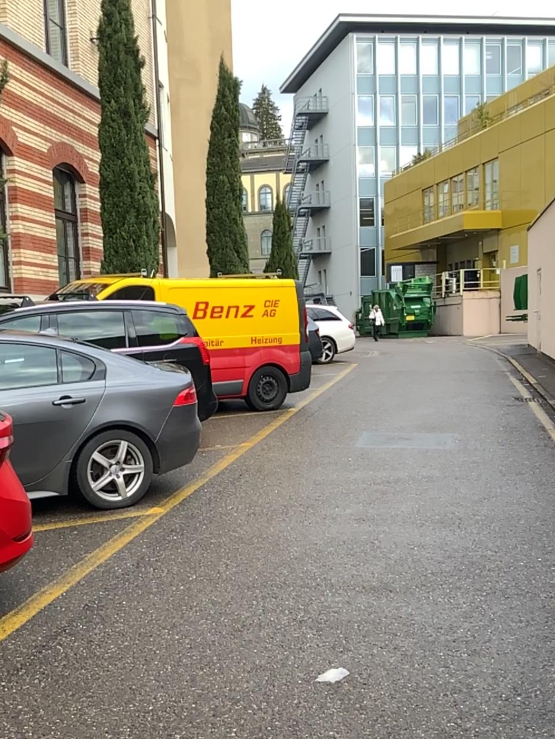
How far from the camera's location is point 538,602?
4671 mm

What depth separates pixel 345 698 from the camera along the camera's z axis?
12.0 ft

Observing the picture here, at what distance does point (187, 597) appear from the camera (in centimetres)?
475

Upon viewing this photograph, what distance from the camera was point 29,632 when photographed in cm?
433

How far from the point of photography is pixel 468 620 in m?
4.47

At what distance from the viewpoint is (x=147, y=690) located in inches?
146

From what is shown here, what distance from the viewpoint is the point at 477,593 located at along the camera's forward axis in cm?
480
